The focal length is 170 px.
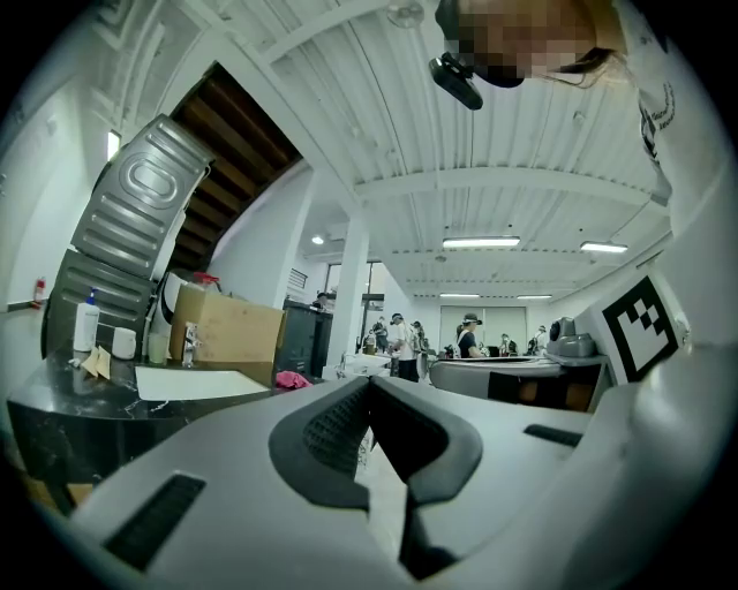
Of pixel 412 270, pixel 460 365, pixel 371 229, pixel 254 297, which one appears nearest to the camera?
pixel 460 365

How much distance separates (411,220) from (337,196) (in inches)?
48.71

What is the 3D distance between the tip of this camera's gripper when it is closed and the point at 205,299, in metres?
0.916

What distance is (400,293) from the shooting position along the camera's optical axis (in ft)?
14.203

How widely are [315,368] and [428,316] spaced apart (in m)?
3.281

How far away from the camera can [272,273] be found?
1324 millimetres

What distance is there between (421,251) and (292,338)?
9.580ft

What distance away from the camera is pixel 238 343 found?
31.53 inches

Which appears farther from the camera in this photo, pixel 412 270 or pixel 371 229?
pixel 412 270

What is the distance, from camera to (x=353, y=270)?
2.050m

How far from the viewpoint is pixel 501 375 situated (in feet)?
0.277

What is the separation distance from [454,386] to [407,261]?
3.824 metres

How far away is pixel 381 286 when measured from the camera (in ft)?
14.899

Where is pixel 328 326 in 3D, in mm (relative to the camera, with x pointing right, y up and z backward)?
(-504, -438, -2205)

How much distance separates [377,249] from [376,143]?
1.805 m

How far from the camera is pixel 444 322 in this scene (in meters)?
4.309

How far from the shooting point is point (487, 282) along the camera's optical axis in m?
3.967

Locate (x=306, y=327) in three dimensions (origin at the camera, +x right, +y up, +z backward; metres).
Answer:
(-0.628, -0.361, -1.728)

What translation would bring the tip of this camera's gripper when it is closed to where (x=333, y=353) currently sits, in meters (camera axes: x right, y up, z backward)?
(-0.374, -0.613, -1.739)

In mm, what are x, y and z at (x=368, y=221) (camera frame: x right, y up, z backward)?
(19, 1006, -2359)

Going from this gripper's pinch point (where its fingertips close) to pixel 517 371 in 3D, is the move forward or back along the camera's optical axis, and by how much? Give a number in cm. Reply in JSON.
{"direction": "back", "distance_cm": 3.0}

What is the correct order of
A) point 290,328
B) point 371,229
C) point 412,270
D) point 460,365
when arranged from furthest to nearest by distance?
point 412,270, point 371,229, point 290,328, point 460,365

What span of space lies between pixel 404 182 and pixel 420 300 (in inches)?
130.10

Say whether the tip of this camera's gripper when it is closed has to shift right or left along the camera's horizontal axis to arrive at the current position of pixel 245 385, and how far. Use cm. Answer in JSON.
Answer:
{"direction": "left", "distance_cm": 46.4}

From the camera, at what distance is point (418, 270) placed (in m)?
4.105

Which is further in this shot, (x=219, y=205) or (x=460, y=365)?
(x=219, y=205)

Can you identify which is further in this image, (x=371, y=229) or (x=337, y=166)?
(x=371, y=229)
